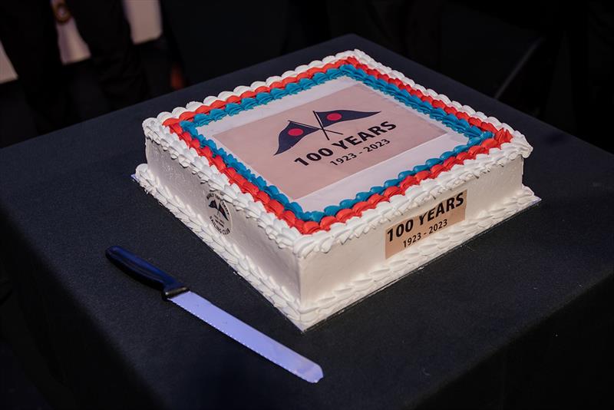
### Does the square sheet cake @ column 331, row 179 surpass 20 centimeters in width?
Yes

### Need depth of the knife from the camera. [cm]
116 centimeters

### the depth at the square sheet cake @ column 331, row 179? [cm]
123 centimeters

